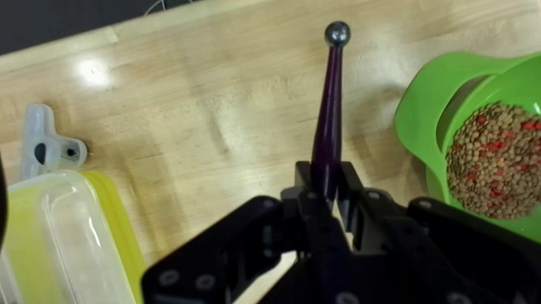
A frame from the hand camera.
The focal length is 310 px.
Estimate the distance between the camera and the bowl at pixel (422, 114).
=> 24.0cm.
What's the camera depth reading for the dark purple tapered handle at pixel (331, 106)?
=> 15.1cm.
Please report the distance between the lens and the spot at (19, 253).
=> 31.4cm.
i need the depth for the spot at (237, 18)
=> 32.6cm.
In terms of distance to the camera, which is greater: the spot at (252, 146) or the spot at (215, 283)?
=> The spot at (252, 146).
